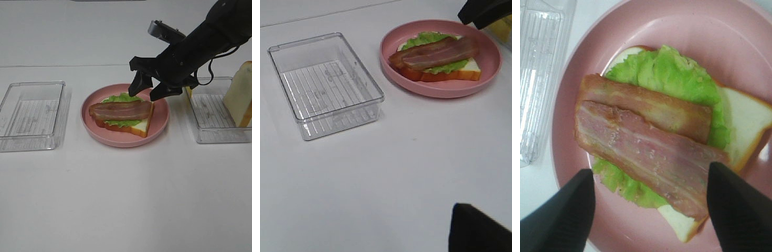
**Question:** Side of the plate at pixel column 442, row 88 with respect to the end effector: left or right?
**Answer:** My answer: right.

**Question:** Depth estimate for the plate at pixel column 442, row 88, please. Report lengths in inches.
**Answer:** I'd say 20.1 inches.

